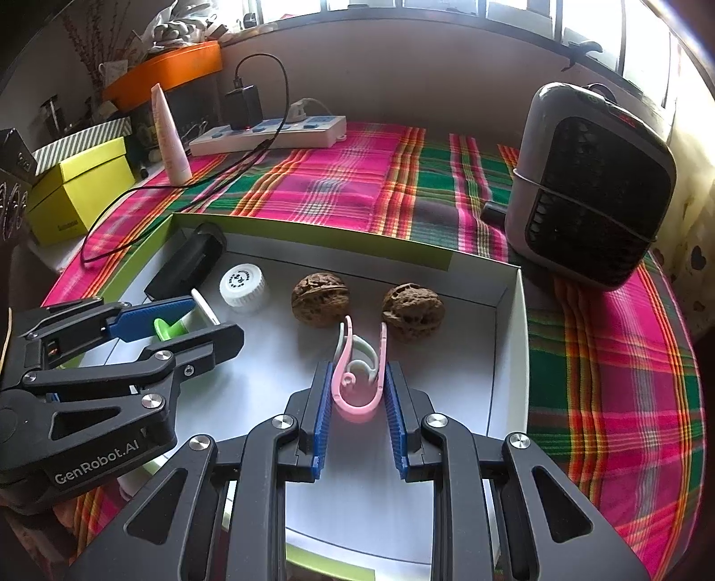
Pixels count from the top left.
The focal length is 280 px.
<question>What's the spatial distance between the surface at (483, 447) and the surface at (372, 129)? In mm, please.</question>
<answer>Somewhere around 405 millimeters.</answer>
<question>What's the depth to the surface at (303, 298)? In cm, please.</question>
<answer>Around 13.2 centimeters.</answer>
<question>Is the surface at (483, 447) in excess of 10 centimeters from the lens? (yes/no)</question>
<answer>No.</answer>
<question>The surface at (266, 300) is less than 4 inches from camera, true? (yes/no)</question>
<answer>No.</answer>
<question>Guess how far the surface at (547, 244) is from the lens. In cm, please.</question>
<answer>It's 14.5 centimeters away.</answer>
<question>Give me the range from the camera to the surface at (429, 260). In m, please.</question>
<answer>It's 0.139 meters away.</answer>
